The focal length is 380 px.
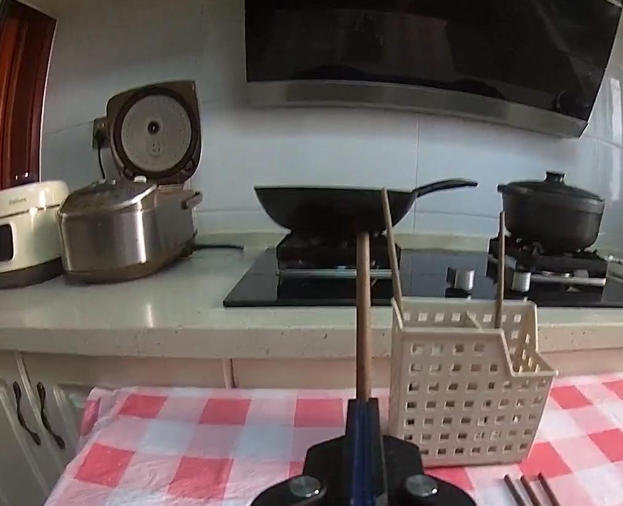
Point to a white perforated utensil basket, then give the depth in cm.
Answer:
(467,390), 28.6 cm

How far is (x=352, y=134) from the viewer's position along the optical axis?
3.208 feet

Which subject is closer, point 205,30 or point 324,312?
point 324,312

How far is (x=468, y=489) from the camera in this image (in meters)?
0.270

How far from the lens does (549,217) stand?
631 millimetres

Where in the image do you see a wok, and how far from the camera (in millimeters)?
[339,207], 617 millimeters

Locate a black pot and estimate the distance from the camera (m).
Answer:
(550, 214), 0.627 m

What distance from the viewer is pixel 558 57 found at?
0.728m

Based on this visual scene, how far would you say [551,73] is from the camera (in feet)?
2.500

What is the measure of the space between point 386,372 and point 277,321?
150mm

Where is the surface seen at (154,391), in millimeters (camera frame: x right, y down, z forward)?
(-218, 177, 462)

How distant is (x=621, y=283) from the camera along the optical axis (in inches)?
25.49

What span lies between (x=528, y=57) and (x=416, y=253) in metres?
0.590

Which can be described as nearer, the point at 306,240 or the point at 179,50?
the point at 306,240

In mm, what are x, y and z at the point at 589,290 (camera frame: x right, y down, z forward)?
(530, 52, 591)

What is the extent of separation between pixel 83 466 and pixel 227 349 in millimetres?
222

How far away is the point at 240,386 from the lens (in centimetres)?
47.9

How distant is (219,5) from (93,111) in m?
0.472

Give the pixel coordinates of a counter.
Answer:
[117, 306]

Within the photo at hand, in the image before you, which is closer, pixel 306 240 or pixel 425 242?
pixel 306 240

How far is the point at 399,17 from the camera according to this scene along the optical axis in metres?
0.732

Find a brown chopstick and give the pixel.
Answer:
[363, 306]

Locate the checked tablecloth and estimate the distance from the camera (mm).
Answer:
(179, 467), 318 mm
